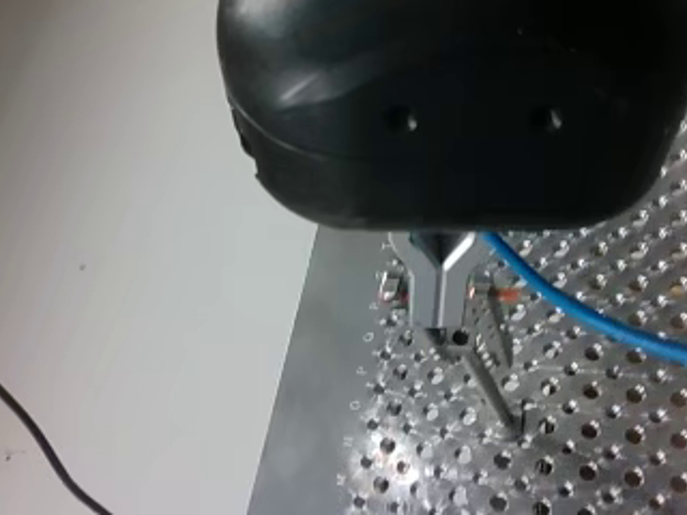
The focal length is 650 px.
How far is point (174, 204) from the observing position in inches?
57.74

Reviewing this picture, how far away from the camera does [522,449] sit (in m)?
0.316

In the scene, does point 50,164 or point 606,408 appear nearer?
point 606,408

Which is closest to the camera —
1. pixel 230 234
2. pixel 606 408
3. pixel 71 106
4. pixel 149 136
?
pixel 606 408

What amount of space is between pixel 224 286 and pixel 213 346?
0.431ft

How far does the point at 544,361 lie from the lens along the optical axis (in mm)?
332

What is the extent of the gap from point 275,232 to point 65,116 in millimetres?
752

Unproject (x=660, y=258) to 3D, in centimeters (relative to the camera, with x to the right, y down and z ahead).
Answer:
(16.7, 0.1, 33.6)

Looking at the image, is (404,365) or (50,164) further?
(50,164)

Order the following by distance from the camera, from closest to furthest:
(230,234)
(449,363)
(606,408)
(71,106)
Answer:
(606,408), (449,363), (230,234), (71,106)

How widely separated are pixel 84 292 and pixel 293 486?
1.168 metres

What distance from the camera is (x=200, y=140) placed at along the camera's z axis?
1.536m

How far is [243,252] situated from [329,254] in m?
0.947

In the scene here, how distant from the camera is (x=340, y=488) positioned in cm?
33.9

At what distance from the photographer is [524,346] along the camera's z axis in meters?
0.339

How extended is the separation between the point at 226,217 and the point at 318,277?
1026 mm

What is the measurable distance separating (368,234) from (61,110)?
156.0 cm

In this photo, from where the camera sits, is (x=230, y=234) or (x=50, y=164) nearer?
(x=230, y=234)

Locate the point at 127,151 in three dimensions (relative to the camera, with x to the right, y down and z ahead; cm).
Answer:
(-51.0, -25.1, 159.6)

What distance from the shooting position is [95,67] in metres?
1.786

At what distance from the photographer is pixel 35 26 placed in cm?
196.2

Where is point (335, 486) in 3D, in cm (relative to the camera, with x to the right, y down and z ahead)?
(-0.4, 12.0, 34.1)

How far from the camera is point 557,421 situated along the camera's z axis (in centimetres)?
31.6
